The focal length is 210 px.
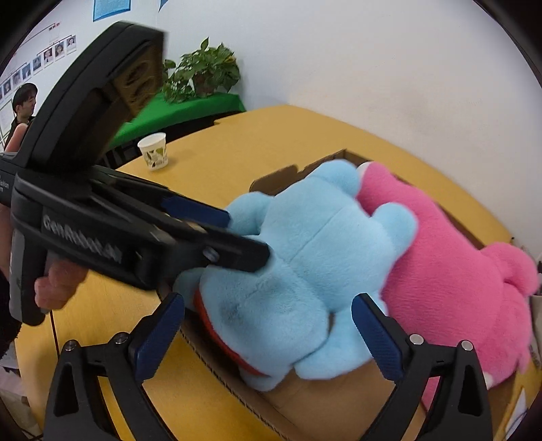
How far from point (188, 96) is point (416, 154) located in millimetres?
1176

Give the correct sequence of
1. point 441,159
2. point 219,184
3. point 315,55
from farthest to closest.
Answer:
1. point 315,55
2. point 441,159
3. point 219,184

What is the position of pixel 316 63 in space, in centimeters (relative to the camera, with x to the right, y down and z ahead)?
(19.1, -68.1, 61.6)

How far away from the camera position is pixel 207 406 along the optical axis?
14.3 centimetres

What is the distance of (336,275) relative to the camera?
0.113 metres

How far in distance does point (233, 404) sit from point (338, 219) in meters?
0.188

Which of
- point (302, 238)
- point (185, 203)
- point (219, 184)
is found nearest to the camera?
point (302, 238)

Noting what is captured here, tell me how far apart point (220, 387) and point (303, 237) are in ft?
0.542

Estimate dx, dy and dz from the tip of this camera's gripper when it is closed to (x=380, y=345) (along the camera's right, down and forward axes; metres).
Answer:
(0.048, 0.012, -0.056)

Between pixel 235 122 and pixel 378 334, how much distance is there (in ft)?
2.232

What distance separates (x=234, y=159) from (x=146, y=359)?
1.395ft

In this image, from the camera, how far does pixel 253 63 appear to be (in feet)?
2.639

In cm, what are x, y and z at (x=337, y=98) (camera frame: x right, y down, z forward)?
(26.7, -53.1, 66.6)

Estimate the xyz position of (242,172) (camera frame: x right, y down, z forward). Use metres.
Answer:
(-0.053, -0.120, 0.395)

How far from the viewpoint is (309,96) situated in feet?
2.443

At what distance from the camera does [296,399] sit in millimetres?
153

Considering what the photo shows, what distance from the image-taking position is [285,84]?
784 mm

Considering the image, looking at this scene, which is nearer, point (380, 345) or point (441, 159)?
point (380, 345)

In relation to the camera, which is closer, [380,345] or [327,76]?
[380,345]

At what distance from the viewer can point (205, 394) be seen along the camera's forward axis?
152 millimetres

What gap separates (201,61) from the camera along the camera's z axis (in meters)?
0.778

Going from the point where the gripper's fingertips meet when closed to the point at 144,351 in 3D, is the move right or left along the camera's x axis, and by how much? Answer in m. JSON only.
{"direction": "left", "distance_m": 0.049}

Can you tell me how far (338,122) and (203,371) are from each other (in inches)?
32.42

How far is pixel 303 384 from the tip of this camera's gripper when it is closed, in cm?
11.9

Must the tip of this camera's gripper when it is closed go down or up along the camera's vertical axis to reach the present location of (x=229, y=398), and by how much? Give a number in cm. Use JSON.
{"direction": "down", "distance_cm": 12.0}

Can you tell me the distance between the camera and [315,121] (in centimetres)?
65.9

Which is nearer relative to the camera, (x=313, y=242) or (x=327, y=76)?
(x=313, y=242)
